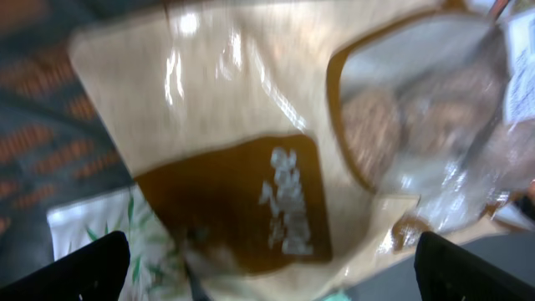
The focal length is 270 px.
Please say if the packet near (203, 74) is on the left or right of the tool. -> Left.
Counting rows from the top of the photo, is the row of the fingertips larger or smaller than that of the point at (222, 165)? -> Larger.
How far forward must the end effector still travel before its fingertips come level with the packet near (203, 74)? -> 0.8 inches.
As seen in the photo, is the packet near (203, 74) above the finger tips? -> Yes.
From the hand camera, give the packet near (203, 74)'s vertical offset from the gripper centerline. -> Up: 2.2 inches.
